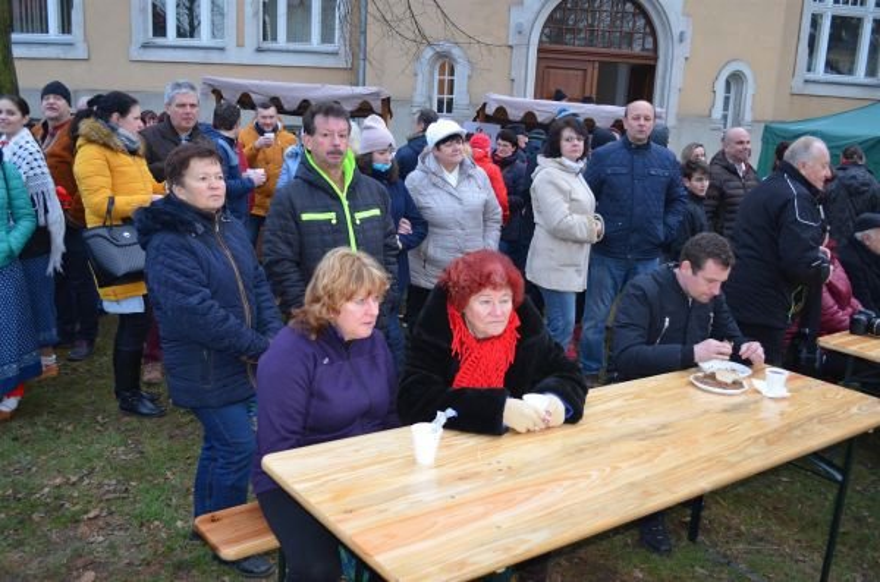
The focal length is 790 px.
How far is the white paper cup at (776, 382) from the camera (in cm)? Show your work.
Edge pixels: (776, 367), (776, 397)
Actual size ≈ 12.1 cm
Size in the image = 397 − 367 = 30 px
Distance from the camera = focal length × actual size / size in the image = 790 × 12.1 / 30 = 318.6 cm
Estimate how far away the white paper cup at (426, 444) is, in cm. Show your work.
Edge pixels: (426, 422), (426, 466)
Actual size ≈ 12.9 cm
Size in the image = 466 − 422 = 44 px
Distance from the camera = focal length × actual size / size in the image = 790 × 12.9 / 44 = 231.6 cm
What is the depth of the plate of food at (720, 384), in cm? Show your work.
Edge pixels: (690, 377), (746, 389)
Actual size ≈ 24.1 cm
Size in the image = √((746 − 690)² + (389 − 377)²) = 57 px
Distance from the camera = focal length × actual size / size in the image = 790 × 24.1 / 57 = 334.0 cm
